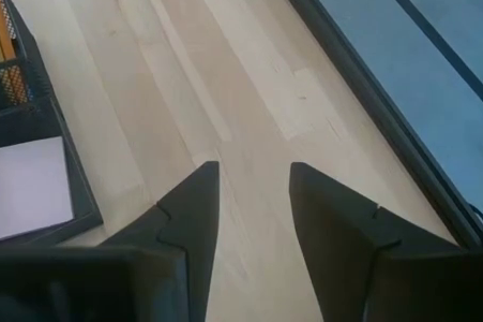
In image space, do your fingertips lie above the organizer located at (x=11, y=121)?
No.
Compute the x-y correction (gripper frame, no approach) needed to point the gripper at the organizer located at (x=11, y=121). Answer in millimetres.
To line the gripper up with the organizer located at (x=11, y=121) in its own frame, it should move 175 mm left and 35 mm down.
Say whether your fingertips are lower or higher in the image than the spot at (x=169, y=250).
In the image, the fingertips appear higher than the spot at (x=169, y=250).
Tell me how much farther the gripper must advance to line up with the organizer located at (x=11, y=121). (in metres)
Roughly 0.158 m.
